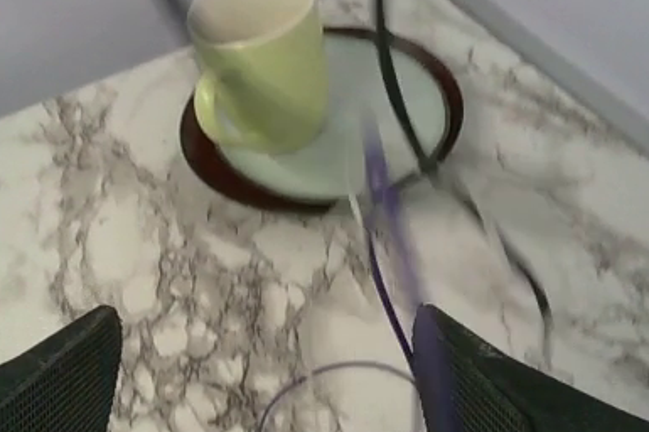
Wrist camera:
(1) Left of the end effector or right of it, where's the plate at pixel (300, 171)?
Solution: right
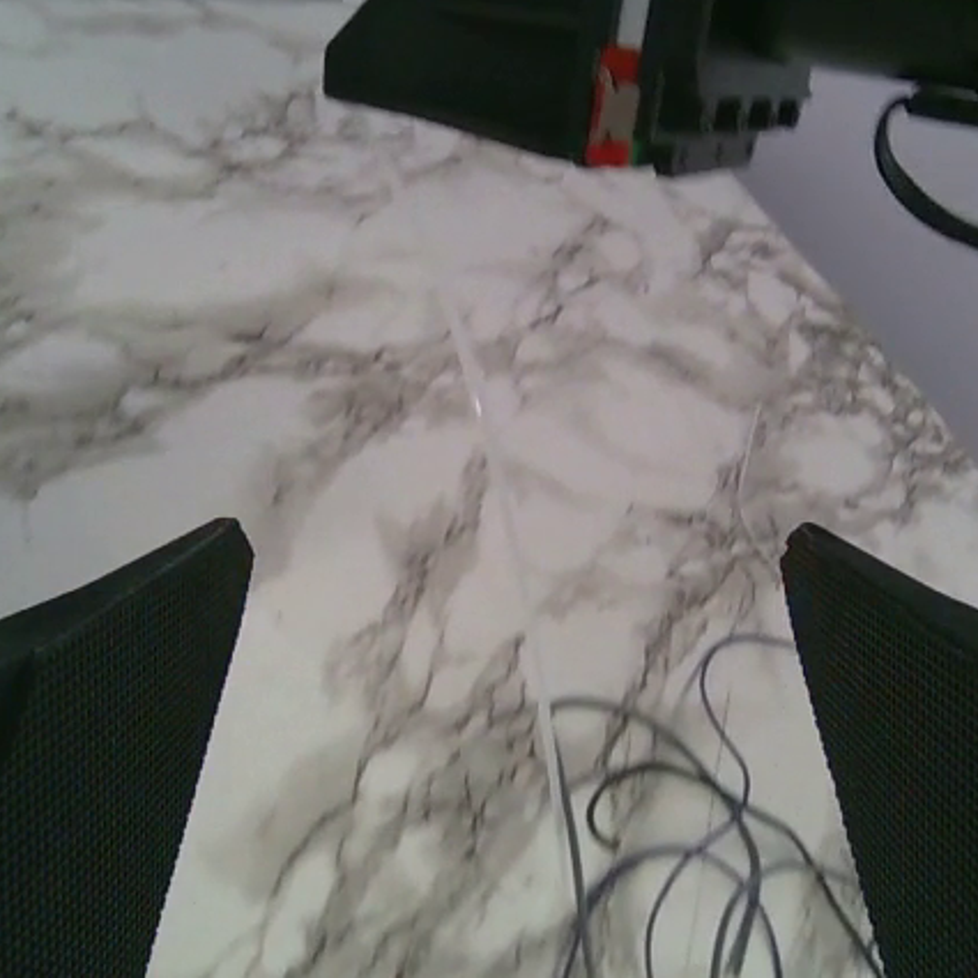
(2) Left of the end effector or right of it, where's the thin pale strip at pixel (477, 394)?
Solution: left
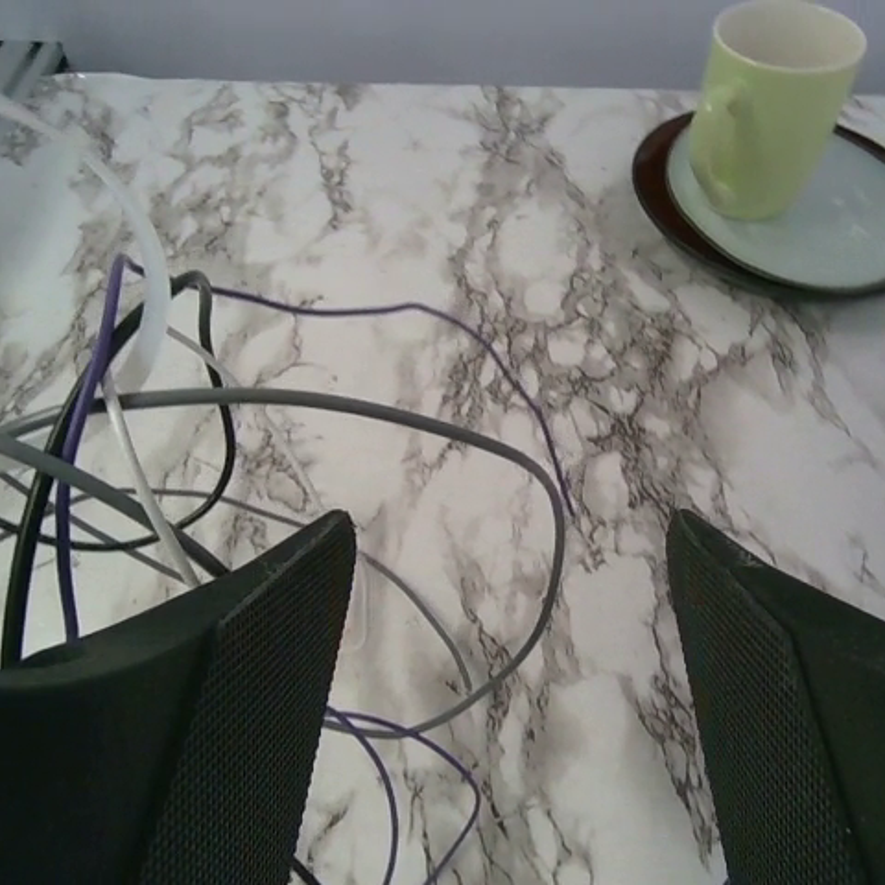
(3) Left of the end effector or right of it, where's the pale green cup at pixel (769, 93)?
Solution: right
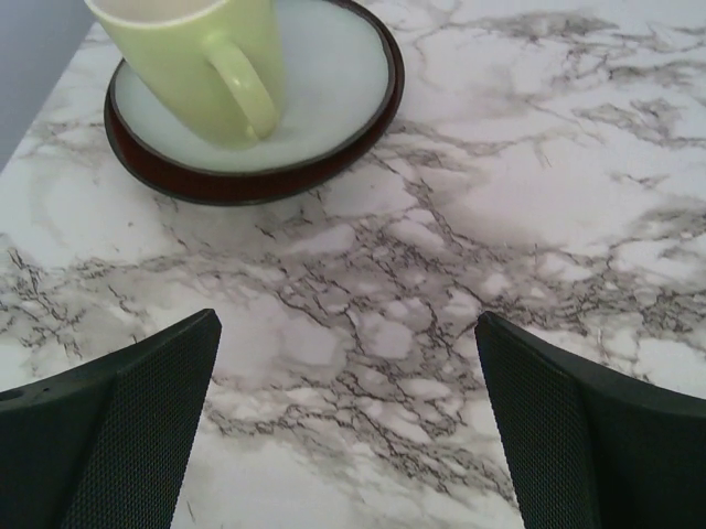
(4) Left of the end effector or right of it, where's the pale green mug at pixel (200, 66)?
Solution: left
